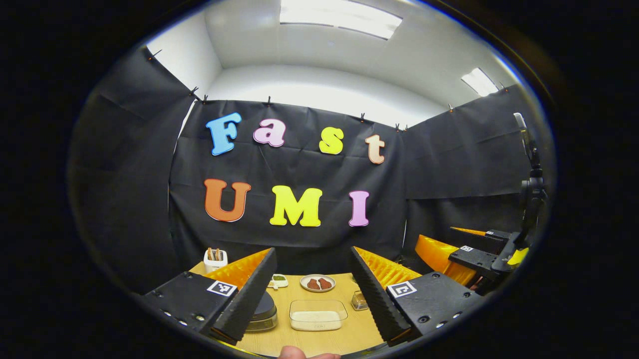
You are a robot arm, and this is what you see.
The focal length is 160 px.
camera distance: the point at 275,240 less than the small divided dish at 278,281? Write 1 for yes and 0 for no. 0
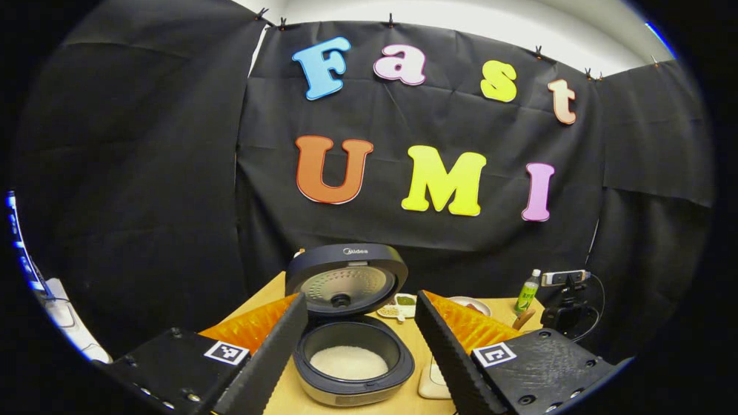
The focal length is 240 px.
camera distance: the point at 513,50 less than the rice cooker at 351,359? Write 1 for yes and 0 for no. 0
